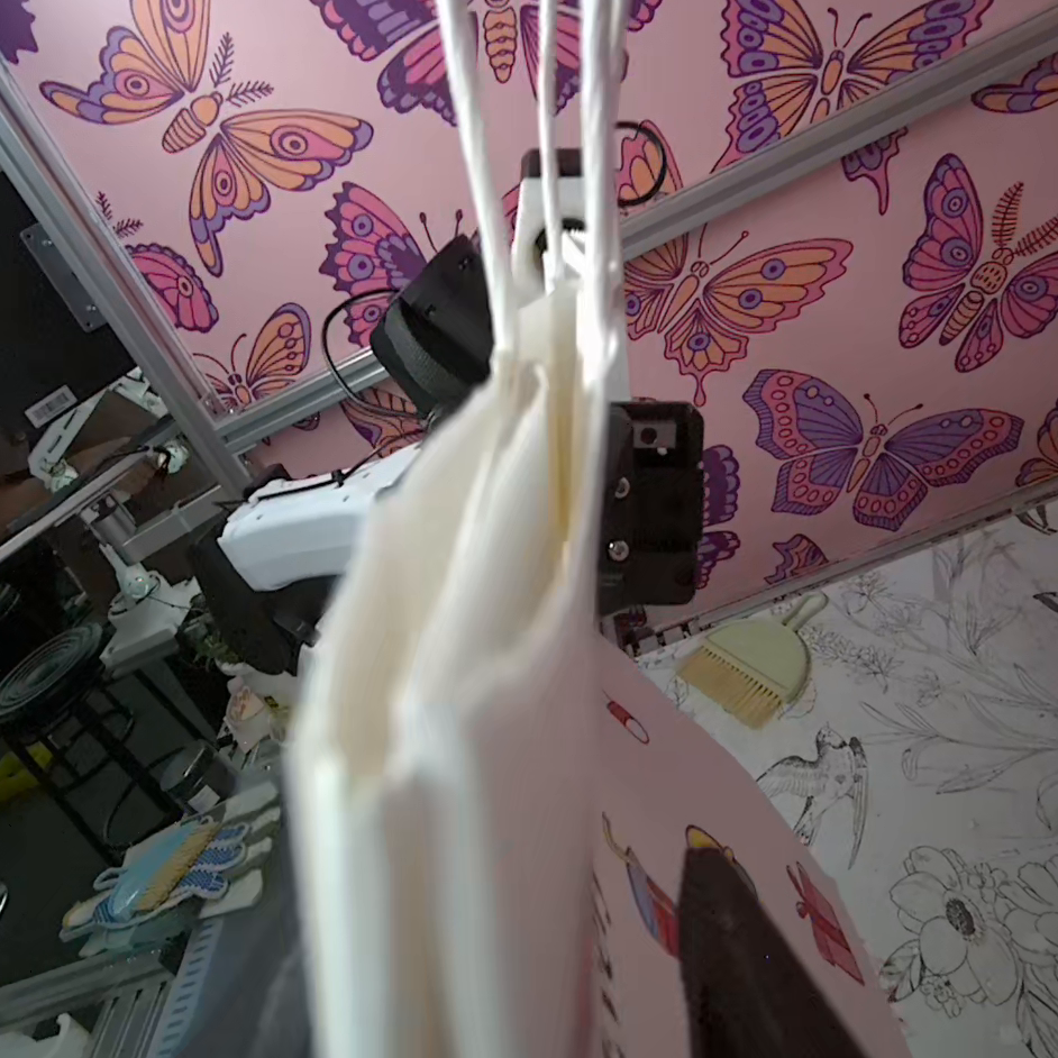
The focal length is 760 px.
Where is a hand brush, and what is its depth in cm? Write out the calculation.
Position in the image: (744, 667)
Opposite edges: (720, 703), (812, 594)
Apparent size = √((812 - 720)² + (703 - 594)²) = 143 px
Real size ≈ 14.7 cm
Depth = focal length × real size / apparent size = 760 × 14.7 / 143 = 78.1 cm
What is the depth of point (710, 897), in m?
0.084
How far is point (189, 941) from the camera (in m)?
0.780
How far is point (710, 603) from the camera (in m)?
0.893
